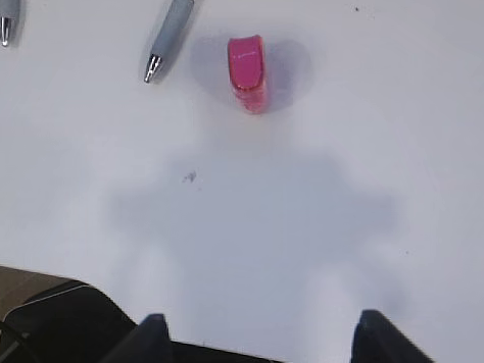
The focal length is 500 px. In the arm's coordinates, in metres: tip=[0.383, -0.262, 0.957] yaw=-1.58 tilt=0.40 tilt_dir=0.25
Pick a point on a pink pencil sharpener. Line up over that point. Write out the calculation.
Pink pencil sharpener: at (247, 69)
Where the gripper would land: (284, 253)
Error right in the picture ≈ -0.018 m
Error up in the picture ≈ 0.100 m
Picture right, in the arm's axes = (cos(yaw), sin(yaw)) = (cos(-1.58), sin(-1.58)) = (-0.009, -1.000)
Picture up, in the arm's axes = (-sin(yaw), cos(yaw)) = (1.000, -0.009)
Move = error right × picture right + error up × picture up = -0.018 × (-0.009, -1.000) + 0.100 × (1.000, -0.009) = (0.100, 0.017) m
New position = tip + move = (0.383, -0.262) + (0.100, 0.017) = (0.483, -0.245) m
Length of the move = √(0.100² + 0.017²) = 0.101 m
Lined up before moving (within 0.02 m)? 0.101 ≥ 0.02, so no
